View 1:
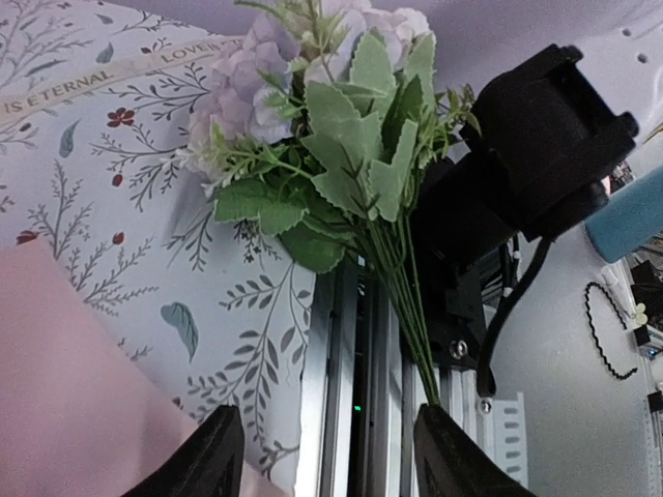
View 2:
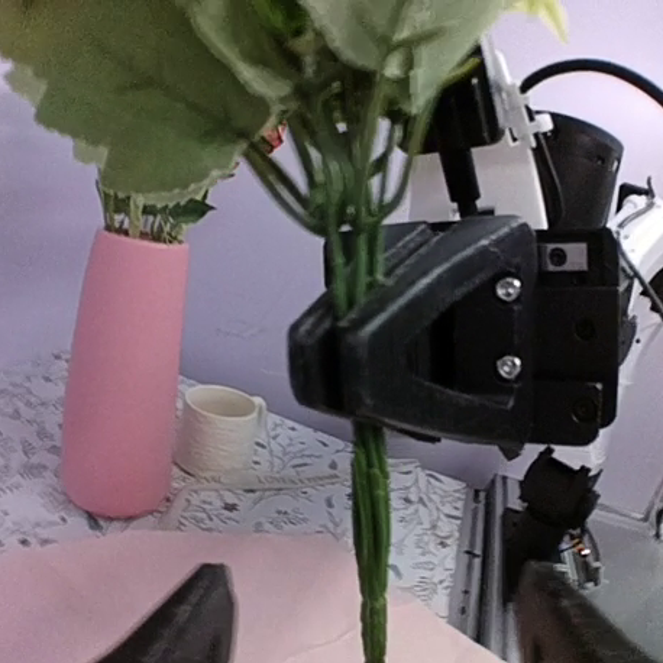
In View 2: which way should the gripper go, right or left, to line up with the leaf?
left
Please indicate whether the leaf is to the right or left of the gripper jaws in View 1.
left
